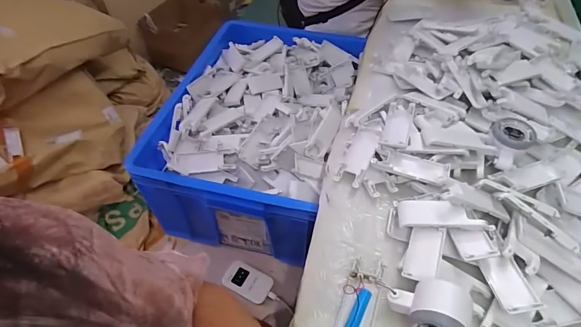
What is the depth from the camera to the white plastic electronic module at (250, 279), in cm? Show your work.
Opposite edges: (227, 269), (269, 293)
Physical size across the view ≈ 9.7 cm
Apparent size = sqrt((269 - 227)^2 + (293 - 269)^2) = 48 px
Focal length ≈ 340 px
Depth = focal length * physical size / apparent size = 340 * 9.7 / 48 = 68.7 cm
